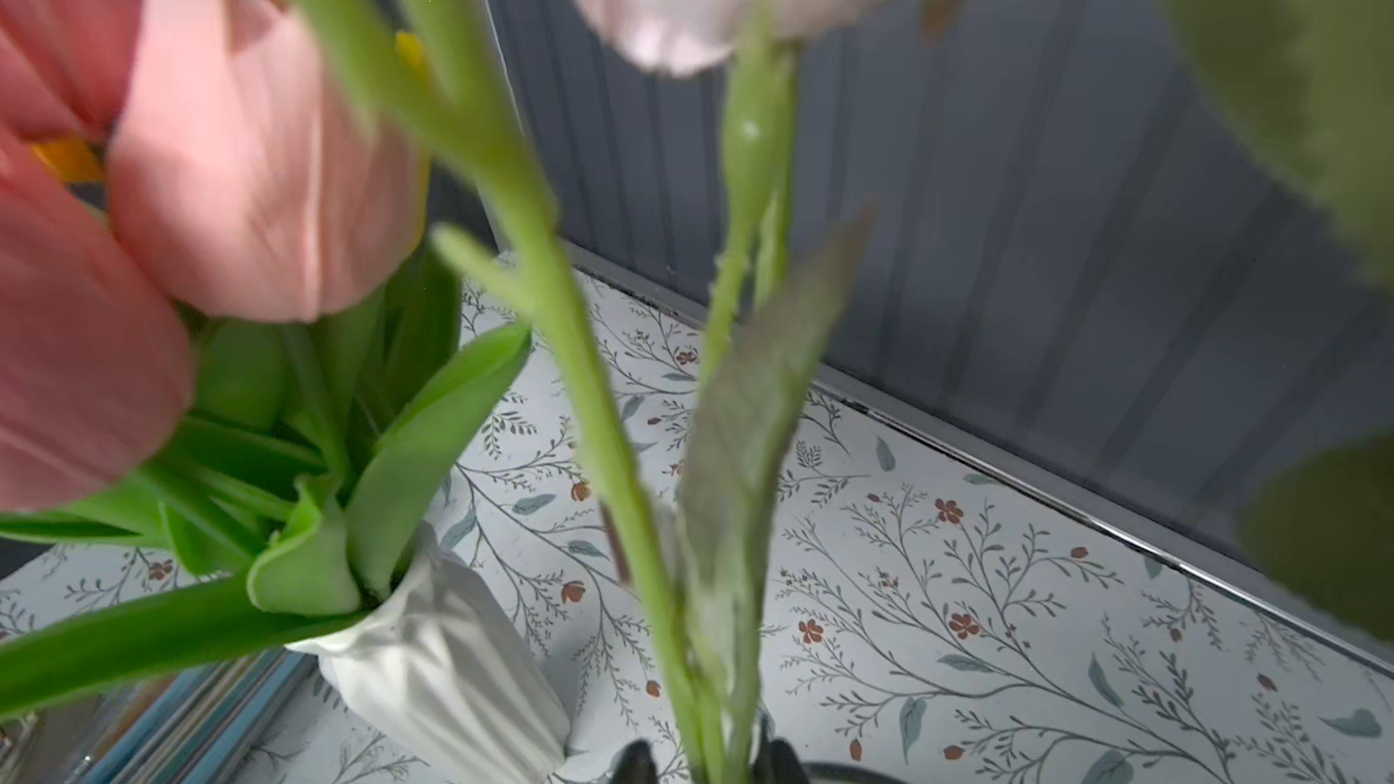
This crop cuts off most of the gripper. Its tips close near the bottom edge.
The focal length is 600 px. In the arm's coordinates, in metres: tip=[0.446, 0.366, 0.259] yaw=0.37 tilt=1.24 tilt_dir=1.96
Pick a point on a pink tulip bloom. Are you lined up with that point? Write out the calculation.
Pink tulip bloom: pixel (261, 202)
Where the gripper would land if lowered straight down: (718, 775)
Error right in the image ≈ -0.057 m
Error up in the image ≈ 0.044 m
Image right, in the arm's axes = (cos(yaw), sin(yaw)) = (cos(0.37), sin(0.37)) = (0.932, 0.362)
Image up, in the arm's axes = (-sin(yaw), cos(yaw)) = (-0.362, 0.932)
Move = error right * image right + error up * image up = -0.057 * (0.932, 0.362) + 0.044 * (-0.362, 0.932) = (-0.069, 0.020) m
Target = tip + move = (0.446, 0.366) + (-0.069, 0.020) = (0.377, 0.386) m
Length of the move = sqrt((-0.069)^2 + 0.020^2) = 0.072 m
Lined up (within 0.02 m)? 0.072 >= 0.02, so no
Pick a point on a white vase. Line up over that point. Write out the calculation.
White vase: pixel (434, 671)
Where the gripper would land if lowered straight down: (718, 775)
Error right in the image ≈ -0.103 m
Error up in the image ≈ 0.058 m
Image right, in the arm's axes = (cos(yaw), sin(yaw)) = (cos(0.37), sin(0.37)) = (0.932, 0.362)
Image up, in the arm's axes = (-sin(yaw), cos(yaw)) = (-0.362, 0.932)
Move = error right * image right + error up * image up = -0.103 * (0.932, 0.362) + 0.058 * (-0.362, 0.932) = (-0.117, 0.017) m
Target = tip + move = (0.446, 0.366) + (-0.117, 0.017) = (0.329, 0.383) m
Length of the move = sqrt((-0.117)^2 + 0.017^2) = 0.118 m
Lined up to begin with (within 0.02 m)? 0.118 >= 0.02, so no
